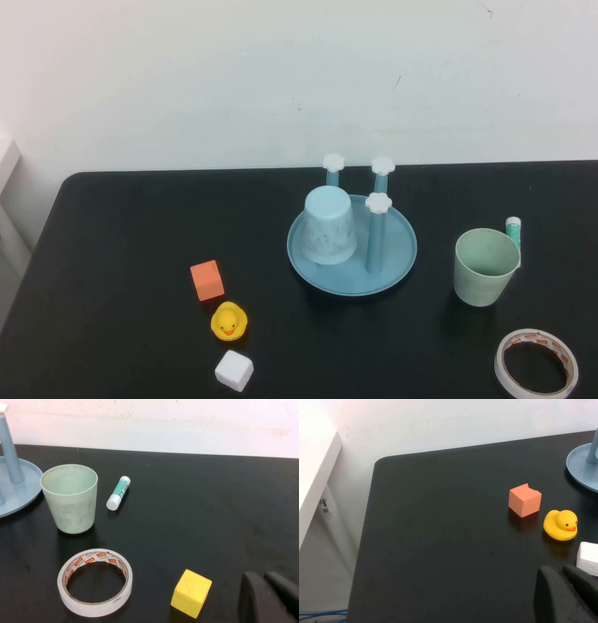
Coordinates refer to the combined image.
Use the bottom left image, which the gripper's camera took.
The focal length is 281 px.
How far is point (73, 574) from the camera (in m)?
0.383
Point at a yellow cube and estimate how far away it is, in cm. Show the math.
Pixel: (191, 593)
Endpoints: (181, 611), (199, 574)
Span in pixels = √((199 - 181)² + (611 - 574)²) = 41 px
True span ≈ 5.1 cm
Distance from the camera = focal length × true span / span in pixels = 281 × 5.1 / 41 = 35.0 cm
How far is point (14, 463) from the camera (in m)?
0.508
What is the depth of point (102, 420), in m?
0.640
